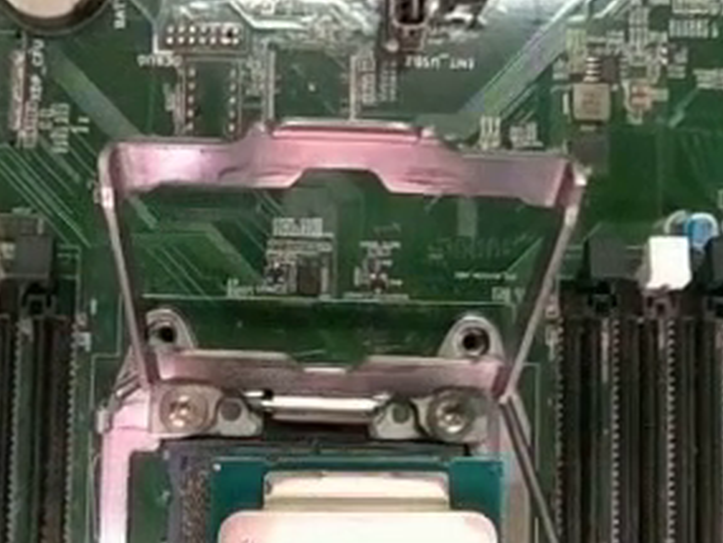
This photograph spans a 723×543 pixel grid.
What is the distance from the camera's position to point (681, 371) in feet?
0.60

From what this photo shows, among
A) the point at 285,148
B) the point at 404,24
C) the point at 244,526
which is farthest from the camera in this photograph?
the point at 404,24

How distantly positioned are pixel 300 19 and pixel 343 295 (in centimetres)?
5.1

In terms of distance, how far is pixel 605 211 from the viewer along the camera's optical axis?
0.613 feet

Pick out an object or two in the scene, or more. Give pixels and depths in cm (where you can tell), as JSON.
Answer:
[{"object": "green motherboard", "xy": [709, 92], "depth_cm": 18.9}, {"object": "cpu cover", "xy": [341, 158]}]

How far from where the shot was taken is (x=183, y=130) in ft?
0.59

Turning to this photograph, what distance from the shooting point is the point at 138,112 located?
18.1 centimetres

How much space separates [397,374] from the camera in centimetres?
18.0

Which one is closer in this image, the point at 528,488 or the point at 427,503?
the point at 427,503

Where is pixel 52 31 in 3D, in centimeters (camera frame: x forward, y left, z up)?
(17.9, 5.7, 4.4)

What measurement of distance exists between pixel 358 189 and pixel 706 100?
0.07 meters

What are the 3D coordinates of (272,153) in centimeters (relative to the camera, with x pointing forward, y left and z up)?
(12.3, 1.1, 1.5)

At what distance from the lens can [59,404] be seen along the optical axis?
176 millimetres

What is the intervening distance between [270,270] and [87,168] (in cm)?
3.8

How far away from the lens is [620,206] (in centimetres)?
18.7

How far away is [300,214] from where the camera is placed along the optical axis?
0.600 ft

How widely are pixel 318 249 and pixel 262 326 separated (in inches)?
0.67

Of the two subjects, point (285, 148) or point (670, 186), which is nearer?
point (285, 148)
